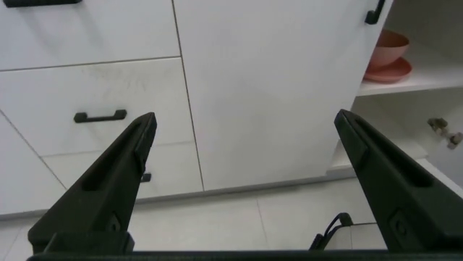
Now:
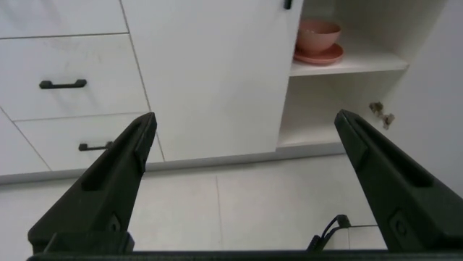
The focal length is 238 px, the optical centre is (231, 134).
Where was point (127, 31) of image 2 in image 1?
[179, 54]
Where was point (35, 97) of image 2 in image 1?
[68, 131]
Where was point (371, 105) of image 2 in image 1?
[430, 121]
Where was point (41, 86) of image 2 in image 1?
[76, 120]
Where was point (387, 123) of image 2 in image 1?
[454, 143]
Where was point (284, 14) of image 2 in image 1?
[364, 28]
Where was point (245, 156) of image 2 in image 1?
[288, 179]
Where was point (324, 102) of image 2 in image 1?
[369, 115]
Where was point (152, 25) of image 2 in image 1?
[210, 46]
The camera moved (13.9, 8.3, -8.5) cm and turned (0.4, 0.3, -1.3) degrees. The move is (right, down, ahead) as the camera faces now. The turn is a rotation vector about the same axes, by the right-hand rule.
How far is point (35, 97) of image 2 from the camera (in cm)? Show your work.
Same point in image 1: (68, 131)
Lens distortion: small
Without the rotation = (68, 131) rotated by (-0.4, -0.3, 1.3) degrees = (66, 129)
Parallax in y = 129 − 97 = 32 px
Pixels from centre = 129 − 134 = -5 px
Depth = (focal length × move down − pixels from centre × move ahead) / parallax = (238 × 8.3 − (-5) × (-8.5)) / 32 = (1975.4 − 42.5) / 32 = 1932.9 / 32 = 60.4 cm
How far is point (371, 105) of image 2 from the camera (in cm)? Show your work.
Same point in image 1: (430, 121)
Lens distortion: small
Without the rotation = (430, 121) rotated by (-0.4, -0.3, 1.3) degrees = (428, 127)
Parallax in x = 428 − 371 = 57 px
Pixels from centre = 428 − 231 = 197 px
Depth = (focal length × move right − pixels from centre × move ahead) / parallax = (238 × 13.9 − 197 × (-8.5)) / 57 = (3308.2 − (-1674.5)) / 57 = 4982.7 / 57 = 87.4 cm
